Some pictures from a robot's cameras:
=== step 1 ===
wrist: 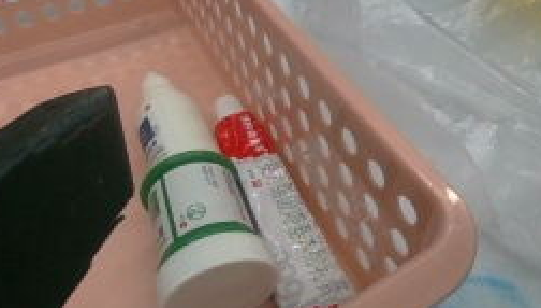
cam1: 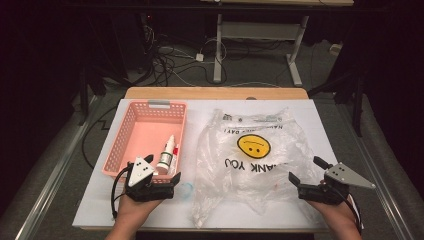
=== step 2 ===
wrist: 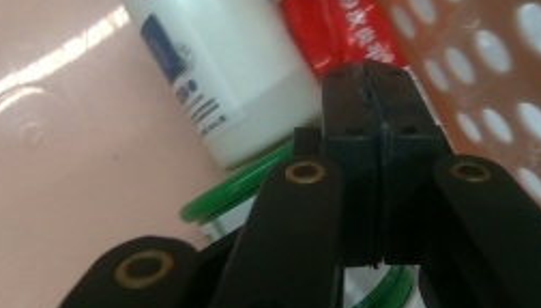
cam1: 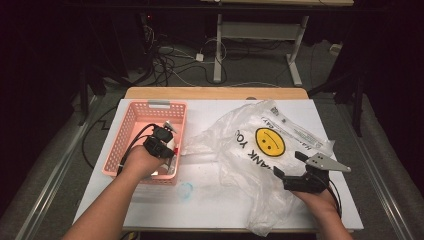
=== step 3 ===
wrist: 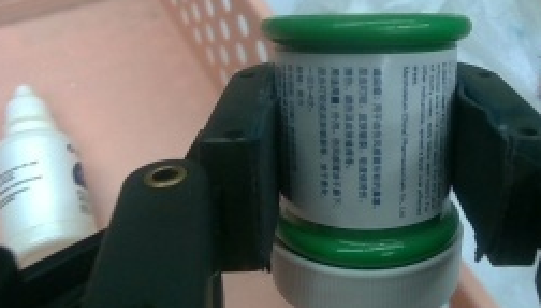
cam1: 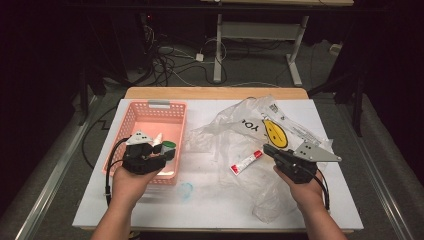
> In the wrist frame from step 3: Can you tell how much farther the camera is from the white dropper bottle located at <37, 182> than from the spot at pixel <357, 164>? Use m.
around 0.099 metres
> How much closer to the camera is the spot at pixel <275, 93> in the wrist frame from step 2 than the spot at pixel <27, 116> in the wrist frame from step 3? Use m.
0.106 metres
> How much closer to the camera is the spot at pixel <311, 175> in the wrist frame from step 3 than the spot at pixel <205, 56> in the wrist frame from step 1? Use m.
0.197 metres
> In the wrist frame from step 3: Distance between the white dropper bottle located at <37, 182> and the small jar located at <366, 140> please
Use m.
around 0.145 metres
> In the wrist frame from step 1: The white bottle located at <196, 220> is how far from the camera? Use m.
around 0.167 metres
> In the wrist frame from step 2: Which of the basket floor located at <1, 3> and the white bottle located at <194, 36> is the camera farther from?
the basket floor
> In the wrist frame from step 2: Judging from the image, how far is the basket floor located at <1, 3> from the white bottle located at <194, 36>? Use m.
around 0.067 metres
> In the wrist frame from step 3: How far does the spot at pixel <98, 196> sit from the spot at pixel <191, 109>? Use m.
around 0.060 metres
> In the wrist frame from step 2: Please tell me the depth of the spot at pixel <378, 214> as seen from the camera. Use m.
around 0.083 metres
